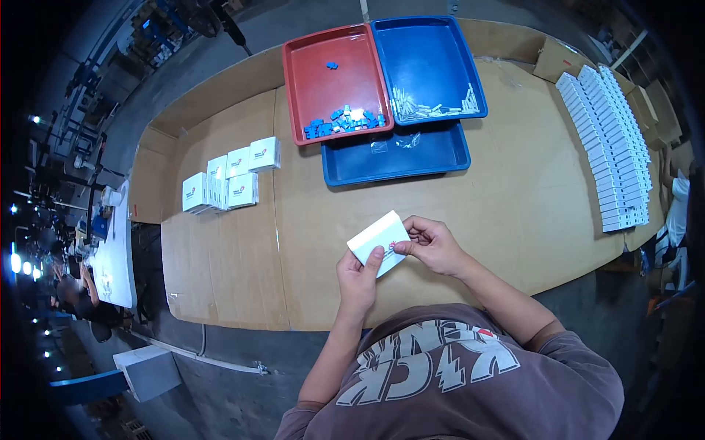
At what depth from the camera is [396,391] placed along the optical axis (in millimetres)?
223

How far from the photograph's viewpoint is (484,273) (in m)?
0.350

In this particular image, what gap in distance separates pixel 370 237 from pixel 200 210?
46.0 centimetres

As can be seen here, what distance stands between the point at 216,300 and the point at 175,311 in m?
0.262

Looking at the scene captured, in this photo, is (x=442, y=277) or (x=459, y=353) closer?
(x=459, y=353)

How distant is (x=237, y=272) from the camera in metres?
0.585

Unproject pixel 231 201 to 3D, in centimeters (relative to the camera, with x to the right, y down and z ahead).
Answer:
(-35.5, -6.9, 56.0)

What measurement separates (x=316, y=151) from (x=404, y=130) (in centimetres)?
24.0

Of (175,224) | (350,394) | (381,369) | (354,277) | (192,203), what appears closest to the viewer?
(350,394)

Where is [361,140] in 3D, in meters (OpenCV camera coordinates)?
(0.008, -0.221, 0.556)

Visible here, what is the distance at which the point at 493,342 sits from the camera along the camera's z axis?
0.248 metres

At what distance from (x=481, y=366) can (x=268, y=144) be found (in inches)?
25.97

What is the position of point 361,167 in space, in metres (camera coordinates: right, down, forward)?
(0.008, -0.143, 0.541)

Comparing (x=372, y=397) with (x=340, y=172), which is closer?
(x=372, y=397)

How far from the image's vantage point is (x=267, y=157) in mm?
553

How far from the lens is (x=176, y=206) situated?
64.6cm

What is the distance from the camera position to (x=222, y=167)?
22.81 inches

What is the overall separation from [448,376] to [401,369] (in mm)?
66

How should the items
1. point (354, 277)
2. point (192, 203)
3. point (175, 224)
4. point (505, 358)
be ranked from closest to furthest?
1. point (505, 358)
2. point (354, 277)
3. point (192, 203)
4. point (175, 224)

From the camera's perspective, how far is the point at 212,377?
52.72 inches

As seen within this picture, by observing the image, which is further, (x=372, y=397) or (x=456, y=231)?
(x=456, y=231)

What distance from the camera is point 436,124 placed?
525 millimetres

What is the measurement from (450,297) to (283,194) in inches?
19.72
